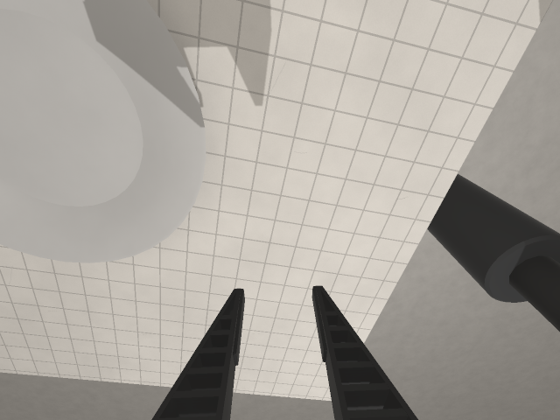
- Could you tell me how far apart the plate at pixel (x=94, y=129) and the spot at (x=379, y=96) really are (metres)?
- 0.226 meters
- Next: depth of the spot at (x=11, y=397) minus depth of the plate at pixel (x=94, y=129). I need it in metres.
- 1.422 meters
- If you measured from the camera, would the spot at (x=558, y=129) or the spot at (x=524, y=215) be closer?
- the spot at (x=524, y=215)
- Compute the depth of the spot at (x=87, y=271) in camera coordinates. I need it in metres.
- 0.284 meters
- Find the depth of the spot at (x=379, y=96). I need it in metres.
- 0.209 meters
